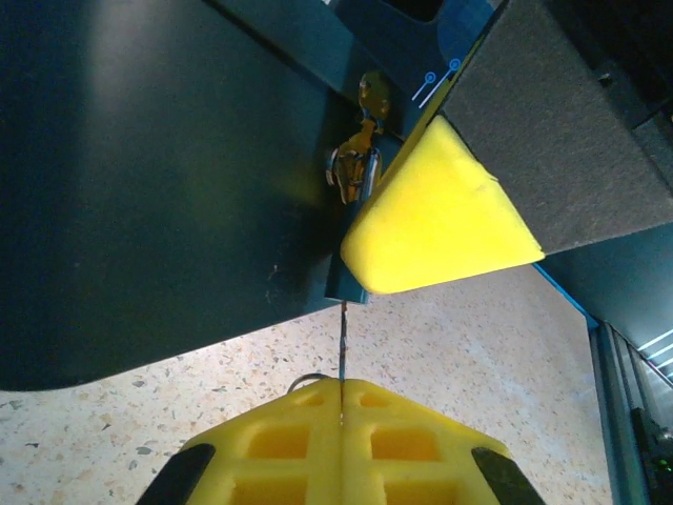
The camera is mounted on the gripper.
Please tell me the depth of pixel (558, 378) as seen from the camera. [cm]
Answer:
Around 40.6 centimetres.
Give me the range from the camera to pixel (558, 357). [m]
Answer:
Around 0.441 metres.
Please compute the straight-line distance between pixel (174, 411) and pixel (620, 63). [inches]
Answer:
Around 7.0 inches.
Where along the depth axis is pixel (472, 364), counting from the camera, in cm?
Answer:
Around 32.6 centimetres.
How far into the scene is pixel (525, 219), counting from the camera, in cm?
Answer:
Around 8.0 centimetres.
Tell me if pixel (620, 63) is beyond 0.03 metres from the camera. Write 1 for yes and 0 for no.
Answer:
1
